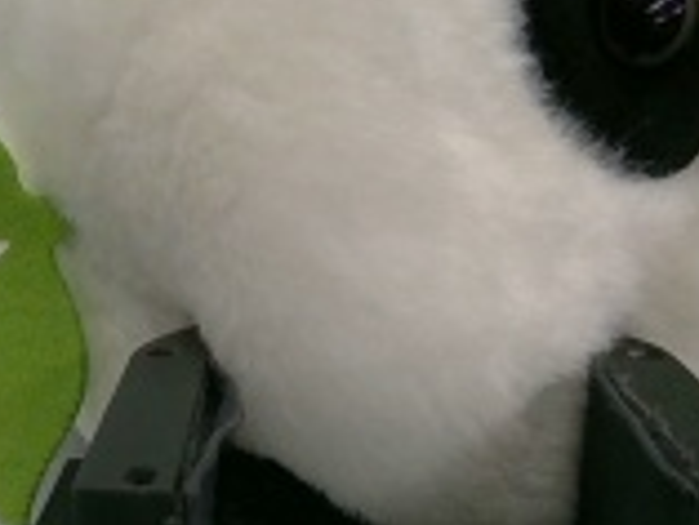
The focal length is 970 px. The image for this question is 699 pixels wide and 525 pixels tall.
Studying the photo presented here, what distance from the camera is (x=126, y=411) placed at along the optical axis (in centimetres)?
8.0

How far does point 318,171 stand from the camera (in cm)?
10.2

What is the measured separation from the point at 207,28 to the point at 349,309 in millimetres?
33

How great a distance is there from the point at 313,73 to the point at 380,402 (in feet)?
0.113

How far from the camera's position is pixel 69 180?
0.112 meters

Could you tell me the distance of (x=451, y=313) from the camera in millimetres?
103

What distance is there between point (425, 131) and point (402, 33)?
10 mm

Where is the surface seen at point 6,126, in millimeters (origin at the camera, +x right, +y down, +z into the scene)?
(-43, -17, 121)

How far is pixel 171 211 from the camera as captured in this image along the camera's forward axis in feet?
0.338

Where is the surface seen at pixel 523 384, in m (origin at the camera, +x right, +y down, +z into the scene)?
(0.016, 0.012, 0.091)

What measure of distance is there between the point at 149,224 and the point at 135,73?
20mm

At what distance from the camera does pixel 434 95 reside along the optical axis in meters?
0.102

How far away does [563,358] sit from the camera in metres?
0.092

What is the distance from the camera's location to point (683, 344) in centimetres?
9.6

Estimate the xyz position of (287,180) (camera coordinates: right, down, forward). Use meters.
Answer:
(-0.007, -0.008, 0.102)

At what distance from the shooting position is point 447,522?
0.093 m

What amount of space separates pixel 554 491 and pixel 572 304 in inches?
0.71

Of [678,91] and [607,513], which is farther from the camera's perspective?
[678,91]

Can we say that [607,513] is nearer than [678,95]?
Yes

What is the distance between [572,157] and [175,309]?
4.5cm
